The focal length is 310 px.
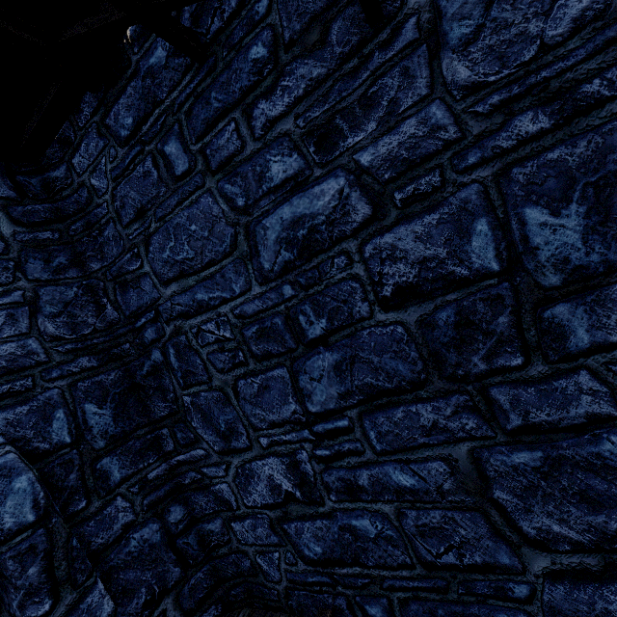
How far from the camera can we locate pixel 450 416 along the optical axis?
229cm

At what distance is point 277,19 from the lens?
229cm

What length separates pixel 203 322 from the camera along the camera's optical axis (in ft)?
10.5

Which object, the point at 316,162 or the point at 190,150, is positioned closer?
the point at 316,162

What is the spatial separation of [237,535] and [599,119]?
15.8 feet

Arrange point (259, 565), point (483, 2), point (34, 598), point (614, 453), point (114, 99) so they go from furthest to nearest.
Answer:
point (259, 565)
point (114, 99)
point (34, 598)
point (614, 453)
point (483, 2)

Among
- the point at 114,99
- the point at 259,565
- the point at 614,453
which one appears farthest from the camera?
the point at 259,565

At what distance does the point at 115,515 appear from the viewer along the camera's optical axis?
324 cm

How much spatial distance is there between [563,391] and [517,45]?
2070mm

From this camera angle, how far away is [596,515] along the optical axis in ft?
6.58

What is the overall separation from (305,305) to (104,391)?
2696 mm

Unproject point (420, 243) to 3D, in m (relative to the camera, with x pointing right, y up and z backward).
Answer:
(0.79, 0.45, -2.16)

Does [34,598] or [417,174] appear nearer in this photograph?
[417,174]

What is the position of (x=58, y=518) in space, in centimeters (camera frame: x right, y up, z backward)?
(-219, -184, -271)

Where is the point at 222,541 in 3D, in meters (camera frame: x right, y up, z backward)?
(-1.04, -2.81, -3.73)

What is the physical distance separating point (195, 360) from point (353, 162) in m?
2.53

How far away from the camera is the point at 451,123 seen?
1945 millimetres

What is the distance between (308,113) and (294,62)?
378 mm

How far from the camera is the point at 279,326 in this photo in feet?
9.21

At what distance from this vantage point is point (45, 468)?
2932 millimetres

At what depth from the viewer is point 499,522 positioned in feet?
7.48

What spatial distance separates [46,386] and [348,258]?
10.8ft

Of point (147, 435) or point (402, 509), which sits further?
point (147, 435)
